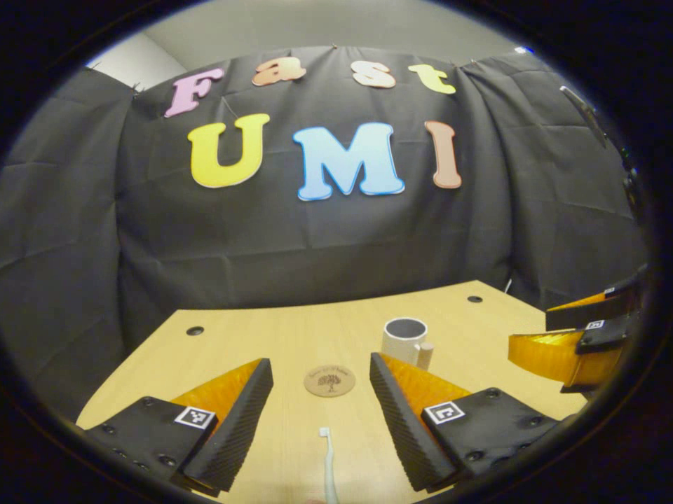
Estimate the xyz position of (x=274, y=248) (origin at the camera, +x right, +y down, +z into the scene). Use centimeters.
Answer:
(-22.3, -1.7, 78.5)

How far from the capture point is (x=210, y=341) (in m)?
0.47

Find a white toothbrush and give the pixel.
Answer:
[327, 465]

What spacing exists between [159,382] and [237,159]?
0.84 meters

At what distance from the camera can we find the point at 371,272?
84.0 centimetres

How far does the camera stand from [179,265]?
74.9cm

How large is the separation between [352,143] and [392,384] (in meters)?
0.85

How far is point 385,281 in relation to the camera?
85.2cm

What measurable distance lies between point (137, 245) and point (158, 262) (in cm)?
16.0

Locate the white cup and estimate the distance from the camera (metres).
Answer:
[406,339], 0.354 metres

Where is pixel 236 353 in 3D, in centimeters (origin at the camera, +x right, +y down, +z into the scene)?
(-22.8, 26.7, 43.4)

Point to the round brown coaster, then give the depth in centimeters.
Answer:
(329,381), 35.6 centimeters

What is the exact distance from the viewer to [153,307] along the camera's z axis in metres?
0.76

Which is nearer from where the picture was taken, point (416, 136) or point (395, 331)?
point (395, 331)

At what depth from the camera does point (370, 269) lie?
0.84 metres

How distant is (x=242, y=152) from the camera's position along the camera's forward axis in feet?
2.35

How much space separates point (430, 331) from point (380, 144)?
0.75 m

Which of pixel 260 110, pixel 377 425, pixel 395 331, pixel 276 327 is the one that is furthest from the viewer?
pixel 260 110

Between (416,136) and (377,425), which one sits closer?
(377,425)

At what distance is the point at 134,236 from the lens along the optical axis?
2.278 feet
